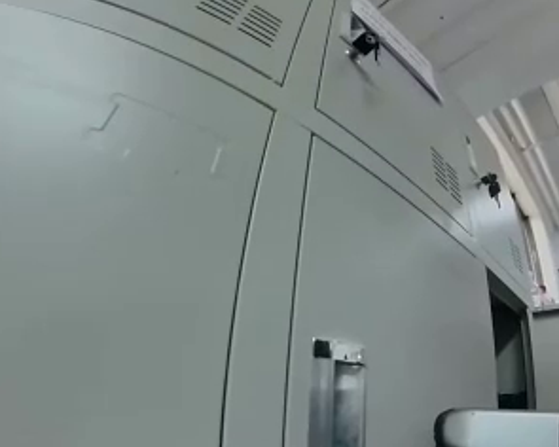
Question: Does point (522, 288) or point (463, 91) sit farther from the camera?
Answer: point (463, 91)

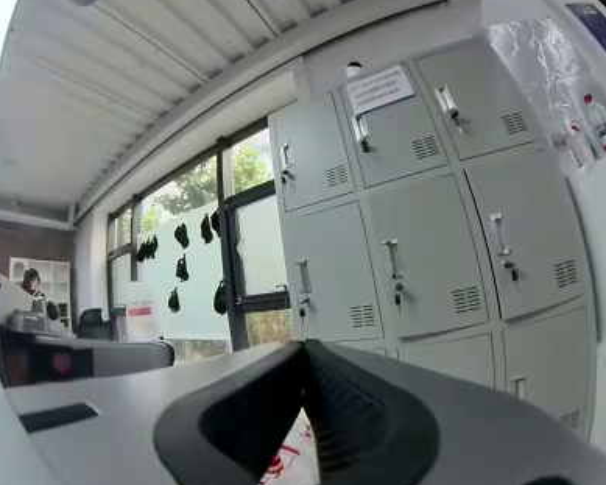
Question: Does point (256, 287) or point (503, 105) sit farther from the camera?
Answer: point (256, 287)

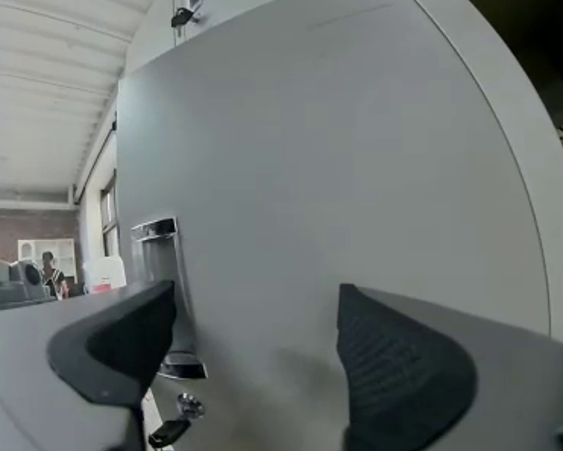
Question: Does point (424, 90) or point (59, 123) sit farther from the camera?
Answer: point (59, 123)

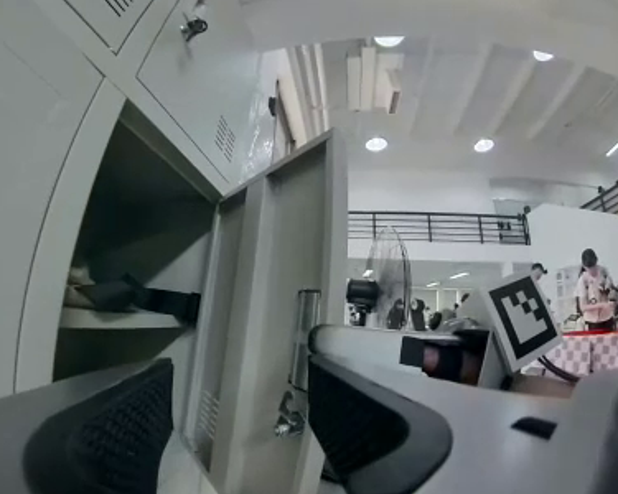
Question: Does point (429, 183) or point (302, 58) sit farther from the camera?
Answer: point (429, 183)

